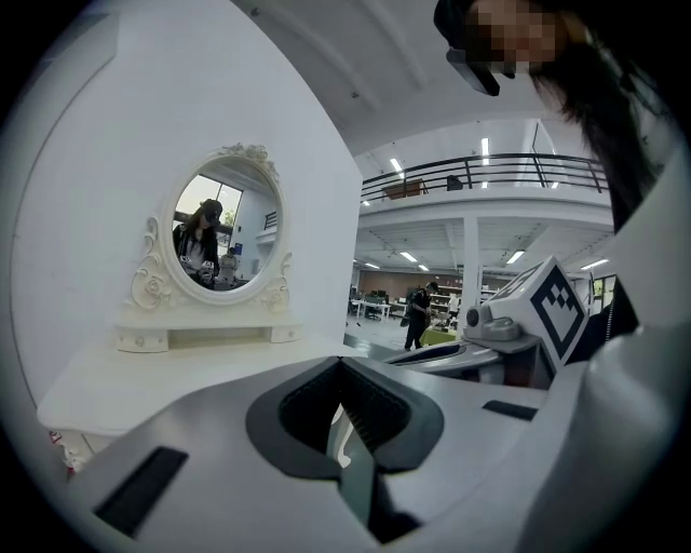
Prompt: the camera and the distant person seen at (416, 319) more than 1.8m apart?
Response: yes

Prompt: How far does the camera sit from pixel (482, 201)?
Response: 2.00m

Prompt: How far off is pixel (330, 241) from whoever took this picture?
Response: 1.03m

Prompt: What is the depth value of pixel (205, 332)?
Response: 0.46m

